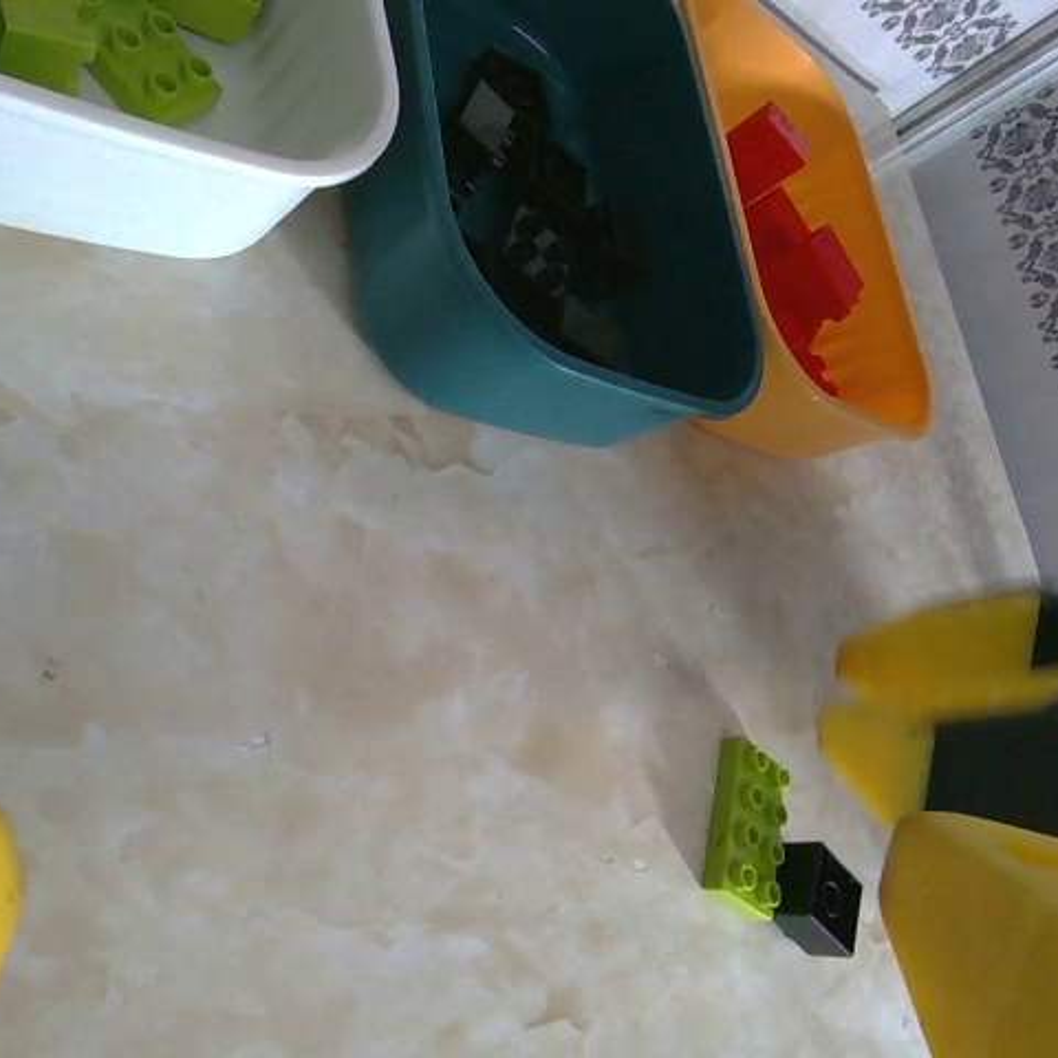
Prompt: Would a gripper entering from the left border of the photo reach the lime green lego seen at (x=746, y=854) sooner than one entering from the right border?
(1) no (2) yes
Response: (1)

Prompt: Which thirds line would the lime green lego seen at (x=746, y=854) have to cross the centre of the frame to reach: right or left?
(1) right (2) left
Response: (2)

